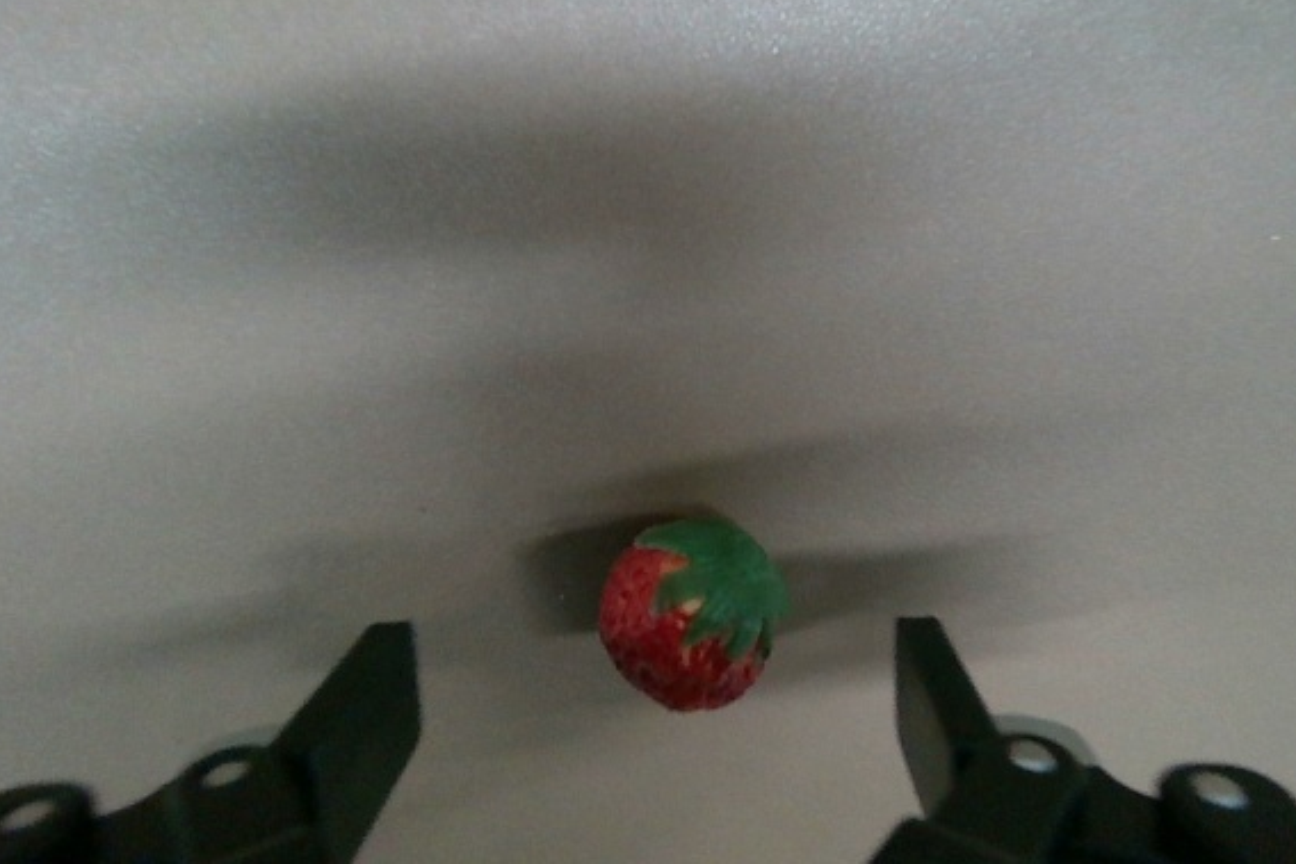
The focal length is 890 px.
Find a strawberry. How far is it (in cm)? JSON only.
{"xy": [692, 607], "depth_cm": 14.2}
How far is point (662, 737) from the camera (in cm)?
17.7
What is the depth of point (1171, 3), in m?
0.14
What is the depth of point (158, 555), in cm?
16.5
